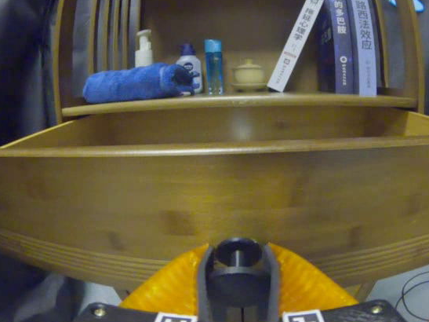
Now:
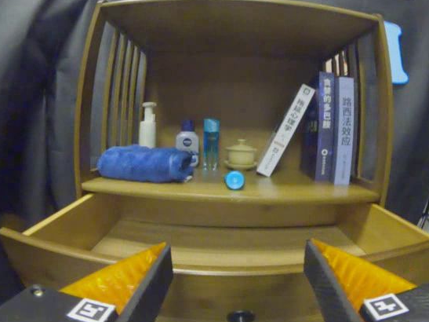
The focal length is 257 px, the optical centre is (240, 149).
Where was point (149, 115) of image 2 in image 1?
[144, 43]
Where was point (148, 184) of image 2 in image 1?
[139, 101]
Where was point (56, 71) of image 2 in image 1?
[49, 26]
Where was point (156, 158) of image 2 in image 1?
[145, 70]
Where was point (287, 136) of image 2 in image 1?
[298, 45]
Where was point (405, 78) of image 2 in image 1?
[420, 6]
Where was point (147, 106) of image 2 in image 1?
[142, 34]
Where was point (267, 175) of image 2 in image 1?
[279, 90]
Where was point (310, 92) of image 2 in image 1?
[319, 1]
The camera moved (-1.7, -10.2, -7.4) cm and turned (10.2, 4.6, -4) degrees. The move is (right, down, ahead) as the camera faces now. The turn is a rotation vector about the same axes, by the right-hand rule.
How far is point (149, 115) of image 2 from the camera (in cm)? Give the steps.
Match in image 1: (144, 43)
Lens distortion: too large to triangulate
Depth by eye ≈ 62.4 cm
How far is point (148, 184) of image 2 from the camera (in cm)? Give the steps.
Match in image 1: (139, 101)
Lens distortion: too large to triangulate
Depth by eye ≈ 43.6 cm
